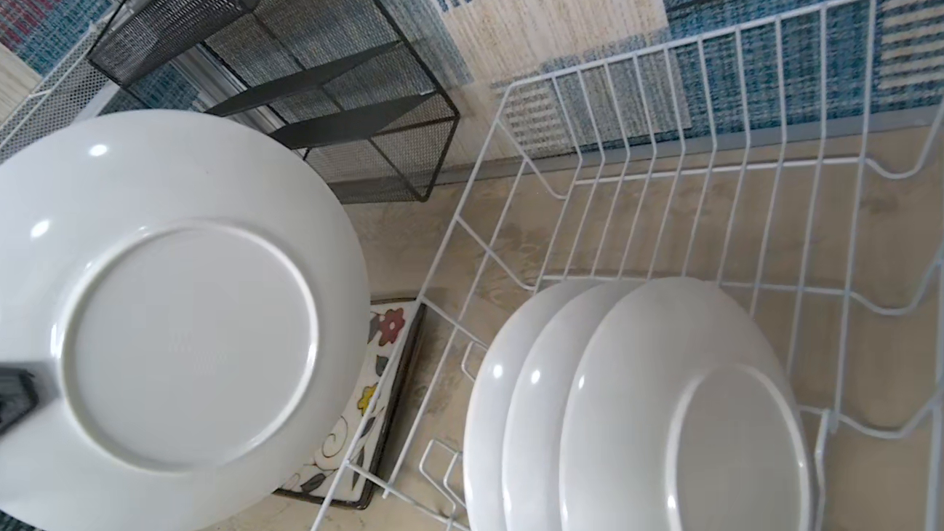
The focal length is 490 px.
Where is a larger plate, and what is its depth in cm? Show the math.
Location: (146, 264)
Endpoints: (67, 128), (223, 518)
Size in the image = √((223 - 67)² + (518 - 128)²) = 420 px
Real size ≈ 17.8 cm
Distance = focal length × real size / size in the image = 490 × 17.8 / 420 = 20.8 cm
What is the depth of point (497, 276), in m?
0.546
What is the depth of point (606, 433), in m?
0.225
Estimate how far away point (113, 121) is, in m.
0.206
